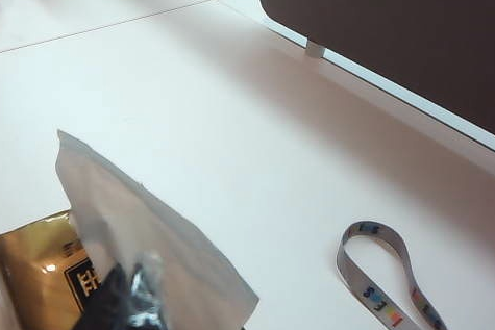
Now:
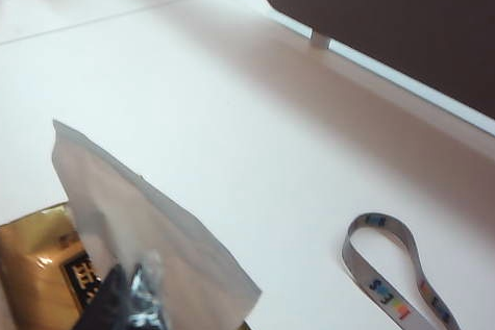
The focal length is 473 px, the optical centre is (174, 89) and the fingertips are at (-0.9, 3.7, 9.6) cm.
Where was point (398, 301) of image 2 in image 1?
[391, 308]
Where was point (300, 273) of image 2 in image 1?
[296, 281]
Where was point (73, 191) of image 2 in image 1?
[76, 199]
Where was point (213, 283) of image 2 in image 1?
[213, 291]
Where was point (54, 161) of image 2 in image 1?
[58, 170]
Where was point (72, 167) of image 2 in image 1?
[75, 175]
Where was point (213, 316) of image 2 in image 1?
[213, 324]
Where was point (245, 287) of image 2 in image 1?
[244, 295]
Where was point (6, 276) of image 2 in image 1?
[13, 283]
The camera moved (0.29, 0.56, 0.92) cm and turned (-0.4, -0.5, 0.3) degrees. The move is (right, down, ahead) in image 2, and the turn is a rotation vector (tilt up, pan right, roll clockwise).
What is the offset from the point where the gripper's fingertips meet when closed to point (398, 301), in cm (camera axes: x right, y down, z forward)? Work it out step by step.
Same point in image 1: (391, 308)
Lens distortion: small
Corrected for the turn = (391, 308) rotated by (0.4, 0.5, -0.3) degrees = (396, 304)
Shift in y = 304 - 301 = 3 px, too small to triangulate
Depth ≈ 29.8 cm
Right of the camera = (x - centre x) · depth / focal length = (398 - 174) · 29.8 / 473 = 14.1 cm
Down from the camera = (y - centre y) · depth / focal length = (301 - 89) · 29.8 / 473 = 13.4 cm
Offset = (right, down, depth) - fingertips = (14.1, 13.4, 29.8) - (-0.9, 3.7, 9.6) = (15.0, 9.7, 20.2) cm
If I closed now, would that point be between the fingertips? no
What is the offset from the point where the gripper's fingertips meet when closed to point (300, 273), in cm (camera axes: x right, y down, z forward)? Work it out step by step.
Same point in image 1: (296, 281)
Lens distortion: small
Corrected for the turn = (296, 281) rotated by (0.4, 0.5, -0.3) degrees = (301, 277)
Shift in y = 277 - 273 = 4 px, too small to triangulate
Depth ≈ 31.8 cm
Right of the camera = (x - centre x) · depth / focal length = (300 - 174) · 31.8 / 473 = 8.5 cm
Down from the camera = (y - centre y) · depth / focal length = (273 - 89) · 31.8 / 473 = 12.4 cm
Offset = (right, down, depth) - fingertips = (8.5, 12.4, 31.8) - (-0.9, 3.7, 9.6) = (9.4, 8.7, 22.2) cm
If I closed now, would that point be between the fingertips? no
